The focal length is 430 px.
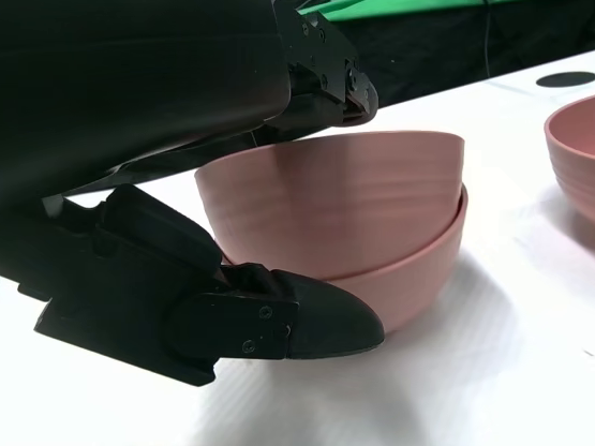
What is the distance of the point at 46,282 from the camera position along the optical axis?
0.073 metres

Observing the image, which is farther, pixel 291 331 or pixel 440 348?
pixel 440 348

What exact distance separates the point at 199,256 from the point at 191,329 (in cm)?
1.5

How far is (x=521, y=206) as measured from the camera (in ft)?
0.890

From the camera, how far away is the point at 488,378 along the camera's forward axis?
0.170 meters

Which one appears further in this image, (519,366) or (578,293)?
(578,293)

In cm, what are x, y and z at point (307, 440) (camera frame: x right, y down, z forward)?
(0.4, 8.4, 16.5)

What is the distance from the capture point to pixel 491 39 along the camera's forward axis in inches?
32.91

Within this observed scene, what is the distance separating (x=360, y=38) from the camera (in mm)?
785

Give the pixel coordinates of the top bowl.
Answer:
(336, 203)

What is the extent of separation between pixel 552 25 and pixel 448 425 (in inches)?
38.03

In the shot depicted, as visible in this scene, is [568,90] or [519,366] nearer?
[519,366]

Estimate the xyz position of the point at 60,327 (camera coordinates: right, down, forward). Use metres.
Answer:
(-0.042, 0.019, 0.076)

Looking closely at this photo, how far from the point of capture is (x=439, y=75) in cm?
84.3

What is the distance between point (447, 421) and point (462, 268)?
9.6cm

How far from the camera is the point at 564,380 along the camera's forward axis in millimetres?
162

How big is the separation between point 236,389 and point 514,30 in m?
0.919

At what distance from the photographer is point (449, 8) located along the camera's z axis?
79.5 cm
